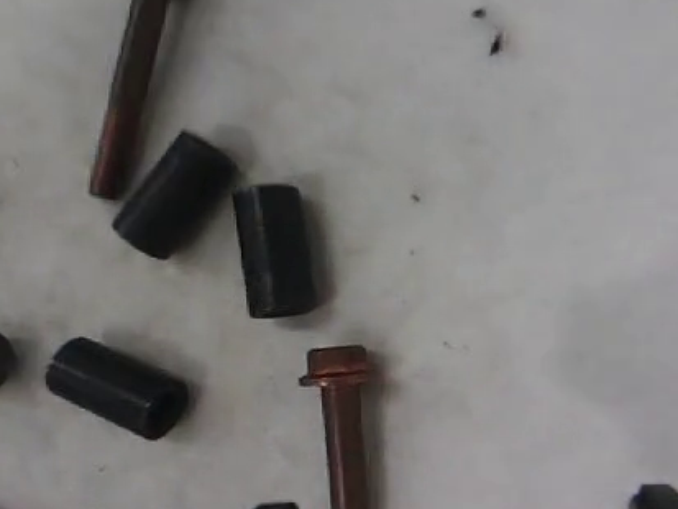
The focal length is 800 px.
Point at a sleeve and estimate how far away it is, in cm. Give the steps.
Location: (276, 247)
Endpoints: (268, 185), (285, 317)
Span in pixels = √((285 − 268)² + (317 − 185)²) = 133 px
Physical span ≈ 3.6 cm
Distance = focal length × physical span ÷ span in pixels = 800 × 3.6 ÷ 133 = 21.7 cm
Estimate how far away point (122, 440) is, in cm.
23.8
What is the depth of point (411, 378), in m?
0.217
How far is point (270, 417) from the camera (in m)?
0.227
